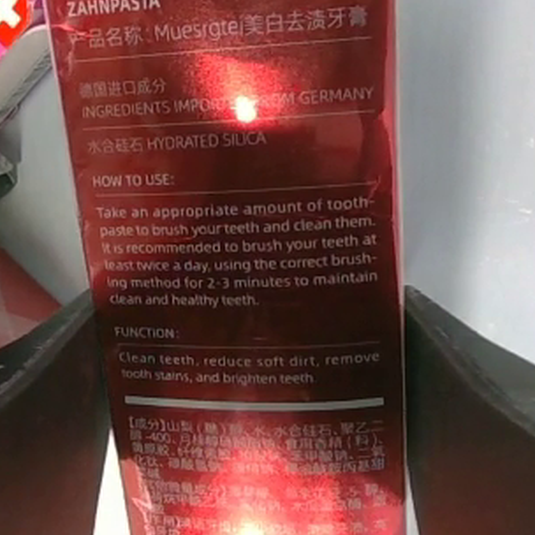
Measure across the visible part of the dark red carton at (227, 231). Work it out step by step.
True size ≈ 5.3 cm
Edge pixels: (83, 237), (396, 225)
Apparent size = √((396 − 83)² + (237 − 225)²) = 313 px
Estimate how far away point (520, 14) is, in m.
0.14
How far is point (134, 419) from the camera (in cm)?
12.8
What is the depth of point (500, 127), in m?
0.14
